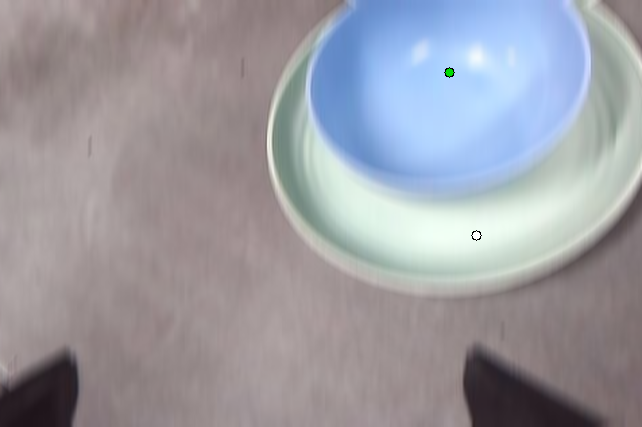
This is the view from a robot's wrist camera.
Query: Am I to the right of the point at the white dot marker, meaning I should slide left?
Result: no
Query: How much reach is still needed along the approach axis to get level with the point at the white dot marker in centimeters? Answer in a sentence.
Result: Only counting the approach direction, the point at the white dot marker is forward of the fingertip plane by 19.3 centimetres.
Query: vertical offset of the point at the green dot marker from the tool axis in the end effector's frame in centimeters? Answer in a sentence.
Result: The gripper's vertical error to the point at the green dot marker, expressed in its own frame, is 2.6 centimetres up.
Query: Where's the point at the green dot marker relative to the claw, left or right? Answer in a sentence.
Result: To line up with the point at the green dot marker, the gripper must shift right.
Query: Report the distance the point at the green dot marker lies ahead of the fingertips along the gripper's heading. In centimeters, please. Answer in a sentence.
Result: To be level with the point at the green dot marker, the gripper must still advance 27.0 centimetres.
